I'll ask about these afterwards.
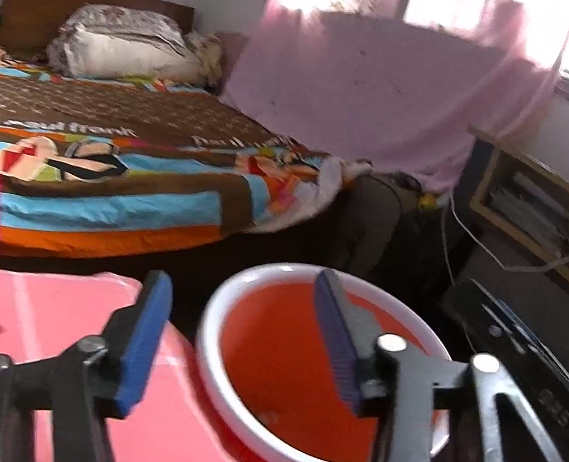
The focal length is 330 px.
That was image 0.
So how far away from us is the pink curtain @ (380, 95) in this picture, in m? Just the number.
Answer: 1.122
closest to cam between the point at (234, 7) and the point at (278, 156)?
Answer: point at (278, 156)
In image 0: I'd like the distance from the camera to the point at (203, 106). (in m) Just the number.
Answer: 1.416
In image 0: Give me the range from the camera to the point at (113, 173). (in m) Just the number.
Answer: 0.547
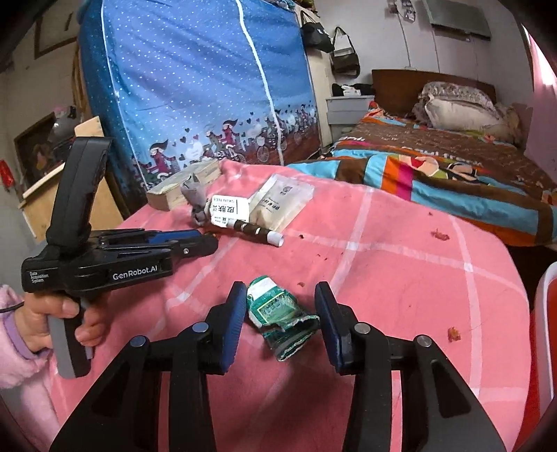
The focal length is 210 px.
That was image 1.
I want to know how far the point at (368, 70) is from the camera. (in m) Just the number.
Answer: 1.668
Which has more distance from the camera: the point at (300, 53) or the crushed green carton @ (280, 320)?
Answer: point at (300, 53)
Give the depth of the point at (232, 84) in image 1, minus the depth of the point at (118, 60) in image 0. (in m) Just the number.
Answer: -0.636
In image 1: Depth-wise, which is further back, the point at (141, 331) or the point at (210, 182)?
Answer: point at (210, 182)
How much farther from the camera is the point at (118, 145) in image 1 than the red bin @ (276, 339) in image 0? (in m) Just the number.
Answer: 0.206
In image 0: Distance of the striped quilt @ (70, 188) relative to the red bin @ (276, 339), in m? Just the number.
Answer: 0.393
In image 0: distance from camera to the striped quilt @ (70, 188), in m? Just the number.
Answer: 0.455
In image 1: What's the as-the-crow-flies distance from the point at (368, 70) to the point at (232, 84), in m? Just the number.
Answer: 1.813
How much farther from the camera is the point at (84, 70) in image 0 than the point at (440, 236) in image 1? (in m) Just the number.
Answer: 1.190
